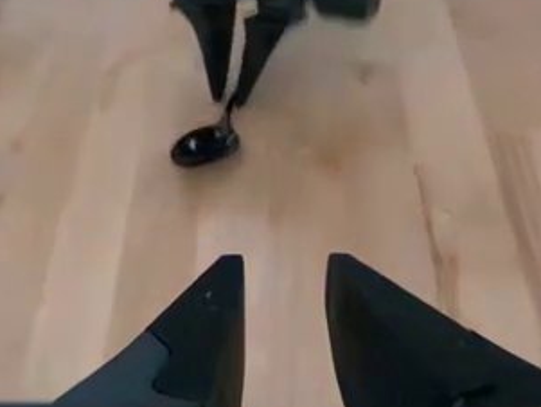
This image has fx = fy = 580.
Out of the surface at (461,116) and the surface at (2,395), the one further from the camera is the surface at (461,116).
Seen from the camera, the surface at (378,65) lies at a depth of 44.0 cm.
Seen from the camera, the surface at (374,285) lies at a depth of 9.2 cm.
